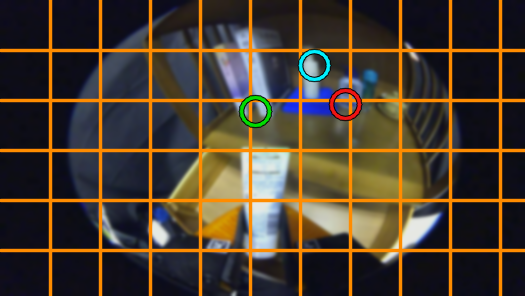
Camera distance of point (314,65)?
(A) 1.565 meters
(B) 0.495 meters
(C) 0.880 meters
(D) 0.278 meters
(D) 0.278 meters
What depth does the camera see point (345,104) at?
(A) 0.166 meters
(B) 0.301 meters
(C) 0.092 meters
(B) 0.301 meters
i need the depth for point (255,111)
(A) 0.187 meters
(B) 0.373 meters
(B) 0.373 meters
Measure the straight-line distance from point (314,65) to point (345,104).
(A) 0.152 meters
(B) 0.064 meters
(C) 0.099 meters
(A) 0.152 meters
